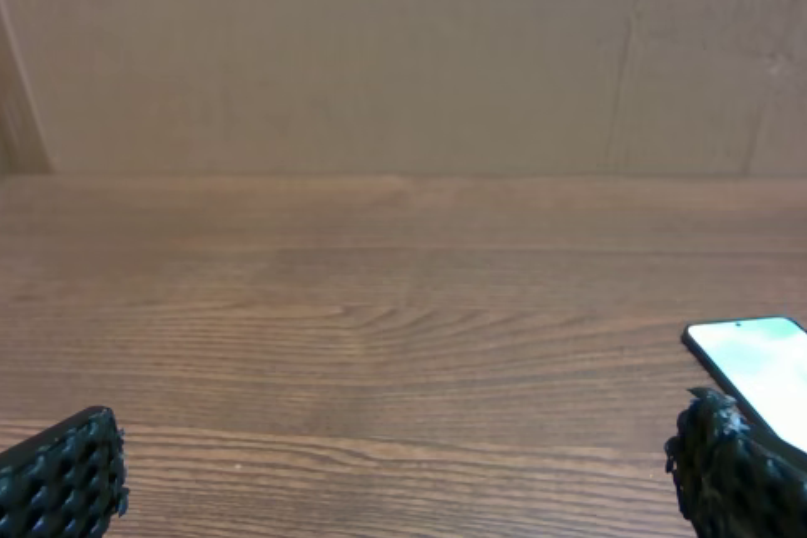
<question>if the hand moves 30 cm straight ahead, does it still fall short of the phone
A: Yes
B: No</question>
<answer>B</answer>
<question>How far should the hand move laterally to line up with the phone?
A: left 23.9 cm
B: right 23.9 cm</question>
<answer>B</answer>
